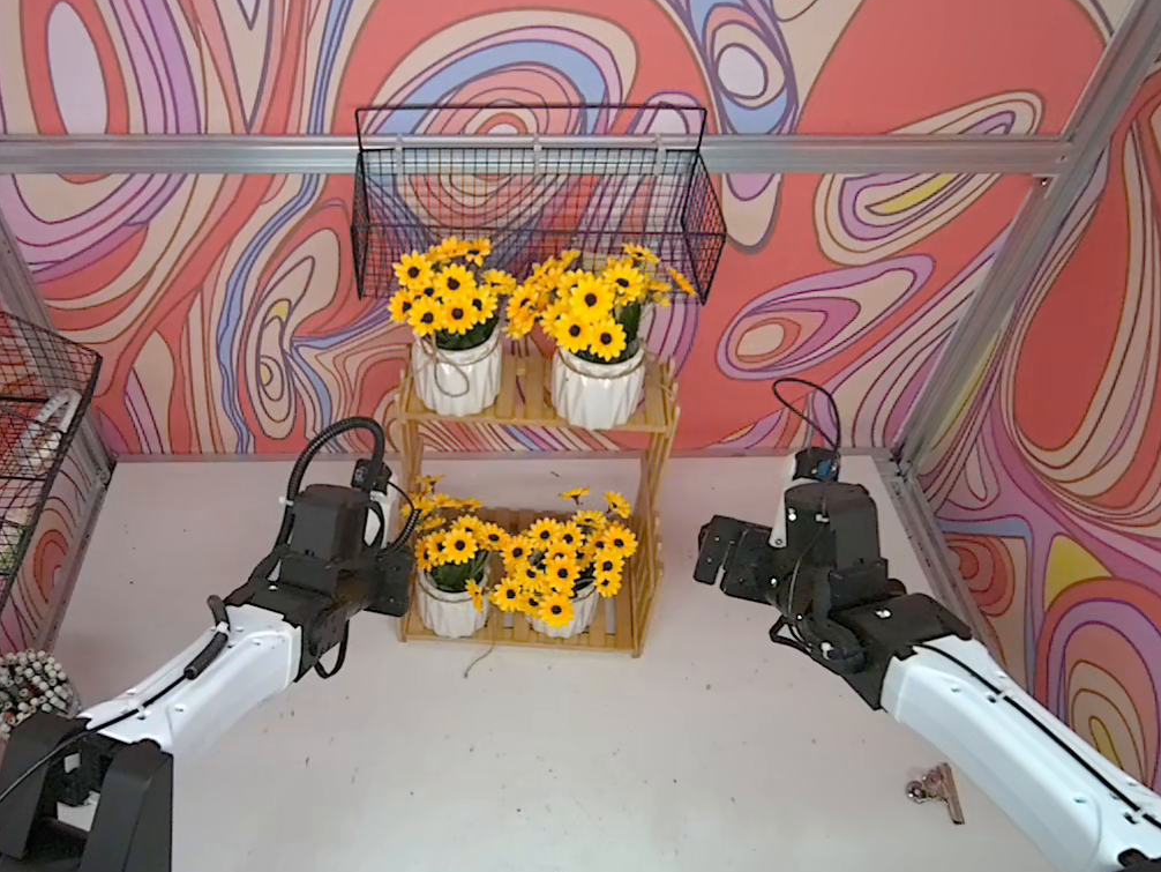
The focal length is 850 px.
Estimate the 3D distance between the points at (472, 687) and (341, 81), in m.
0.679
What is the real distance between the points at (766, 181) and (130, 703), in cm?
88.1
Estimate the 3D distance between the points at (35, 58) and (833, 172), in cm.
86.7
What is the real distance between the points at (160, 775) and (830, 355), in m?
1.034
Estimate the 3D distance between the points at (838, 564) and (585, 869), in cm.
42.0
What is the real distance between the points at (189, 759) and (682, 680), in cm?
63.9
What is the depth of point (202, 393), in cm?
117.9
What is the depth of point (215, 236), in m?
1.009
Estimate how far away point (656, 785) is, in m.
0.922
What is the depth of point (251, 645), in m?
0.599
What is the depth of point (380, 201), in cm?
98.2
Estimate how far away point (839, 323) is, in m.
1.120
